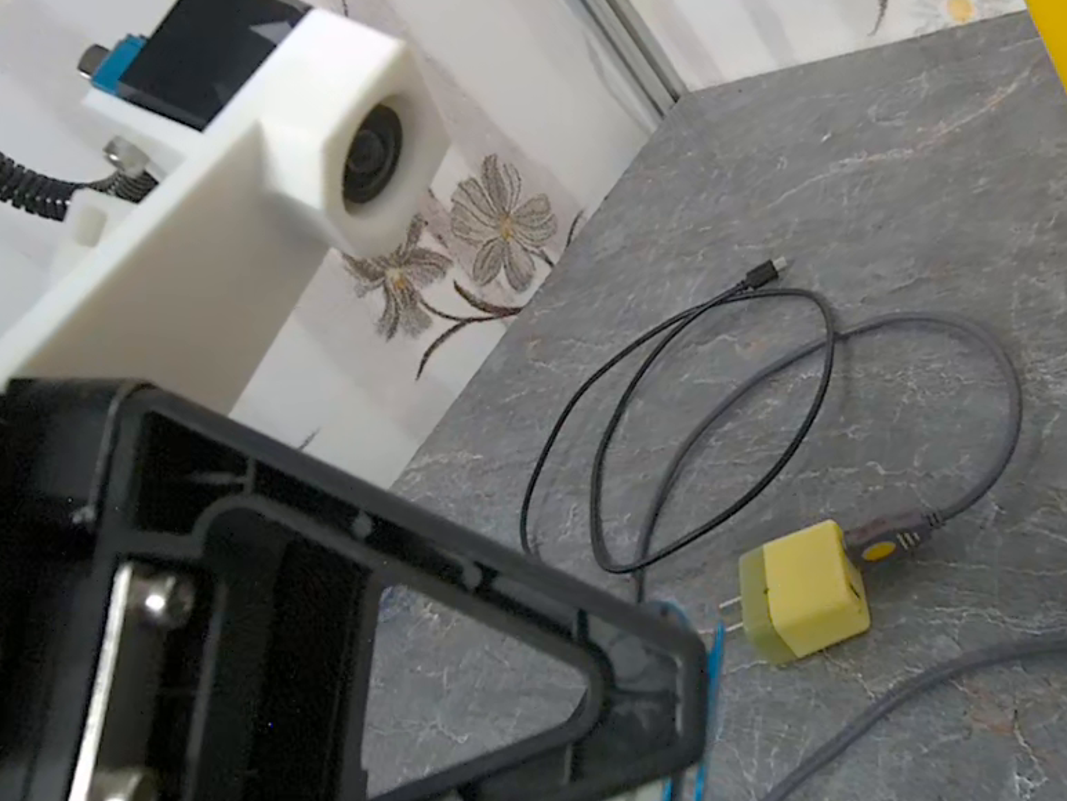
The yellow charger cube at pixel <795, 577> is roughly 48 mm across.
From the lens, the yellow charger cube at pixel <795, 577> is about 371 mm away.
